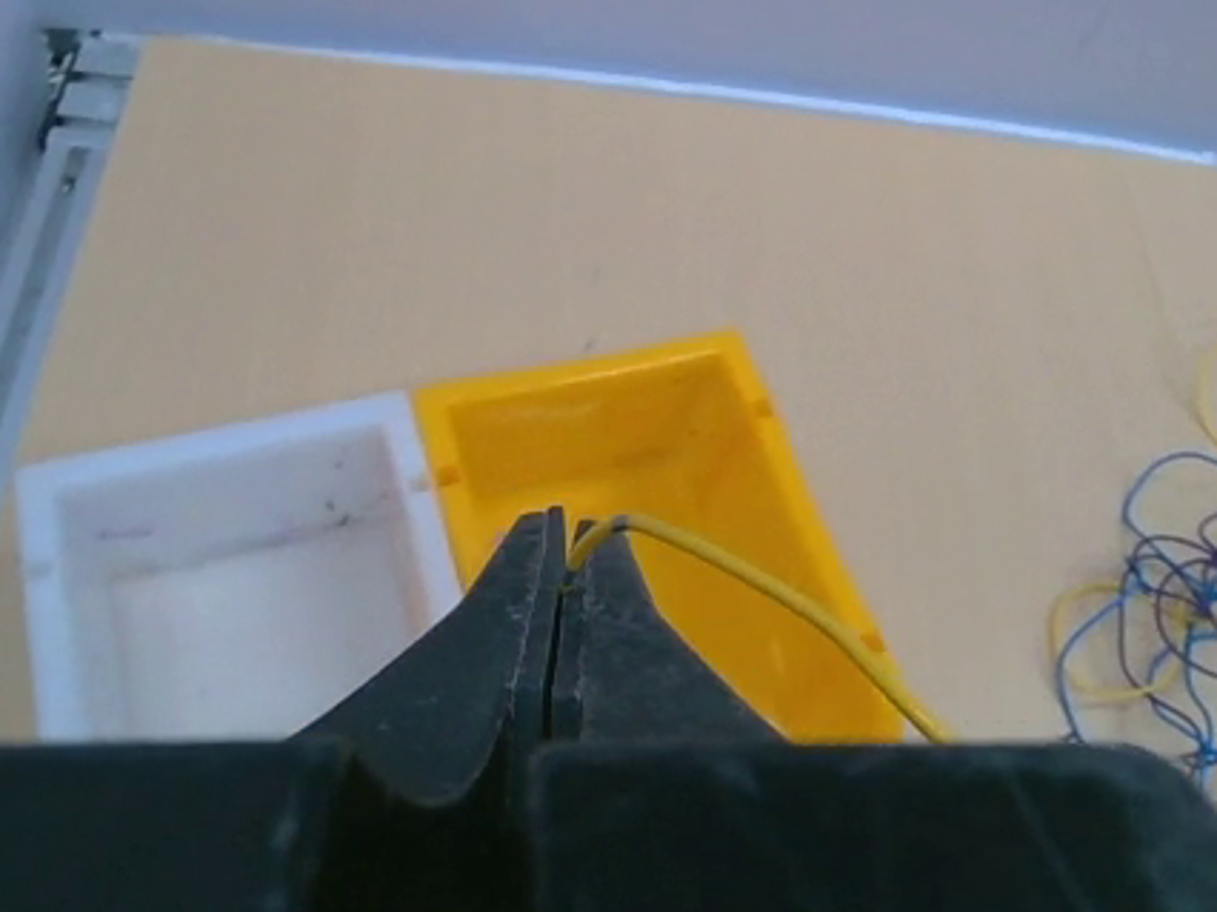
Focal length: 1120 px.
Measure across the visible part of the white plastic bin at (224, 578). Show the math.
Actual size ≈ 11.8 cm
Edge pixels: (30, 625), (444, 542)
Size in the image = √((444 - 30)² + (625 - 542)²) = 422 px
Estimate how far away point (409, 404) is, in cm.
36.5
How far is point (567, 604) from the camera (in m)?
0.110
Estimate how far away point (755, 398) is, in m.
0.386
